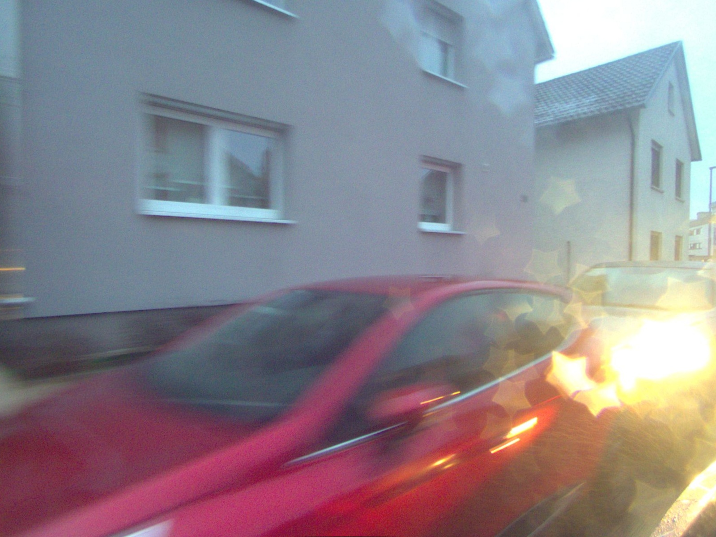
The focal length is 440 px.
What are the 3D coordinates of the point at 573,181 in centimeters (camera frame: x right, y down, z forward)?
(689, -270, 1440)

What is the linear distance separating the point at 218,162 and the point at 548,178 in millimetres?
12889

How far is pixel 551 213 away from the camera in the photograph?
1536 centimetres

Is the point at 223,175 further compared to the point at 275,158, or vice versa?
the point at 275,158

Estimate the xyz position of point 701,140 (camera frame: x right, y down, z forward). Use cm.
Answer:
(1396, -501, 1834)

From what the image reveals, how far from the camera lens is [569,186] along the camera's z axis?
14.5 meters

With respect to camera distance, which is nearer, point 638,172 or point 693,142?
point 638,172

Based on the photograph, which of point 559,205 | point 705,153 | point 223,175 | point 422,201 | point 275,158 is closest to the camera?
point 223,175

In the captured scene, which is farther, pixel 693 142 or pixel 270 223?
pixel 693 142

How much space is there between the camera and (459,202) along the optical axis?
873 centimetres

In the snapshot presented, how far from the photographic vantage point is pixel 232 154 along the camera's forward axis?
19.8ft

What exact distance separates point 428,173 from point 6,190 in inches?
263

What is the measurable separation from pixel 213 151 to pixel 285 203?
119 cm

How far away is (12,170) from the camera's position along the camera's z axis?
413 cm

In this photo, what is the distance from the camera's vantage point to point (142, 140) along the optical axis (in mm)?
4901

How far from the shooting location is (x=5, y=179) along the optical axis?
4007mm

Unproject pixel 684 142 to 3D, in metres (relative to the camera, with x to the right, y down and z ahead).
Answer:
(12.25, -4.57, 16.95)

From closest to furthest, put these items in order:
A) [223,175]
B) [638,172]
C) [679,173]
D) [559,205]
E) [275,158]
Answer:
1. [223,175]
2. [275,158]
3. [638,172]
4. [559,205]
5. [679,173]

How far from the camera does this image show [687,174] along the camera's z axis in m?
17.7

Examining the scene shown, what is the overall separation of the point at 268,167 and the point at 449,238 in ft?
12.3

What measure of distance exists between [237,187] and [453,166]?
15.0ft

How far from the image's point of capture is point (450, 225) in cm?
877

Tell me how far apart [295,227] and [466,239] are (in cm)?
393
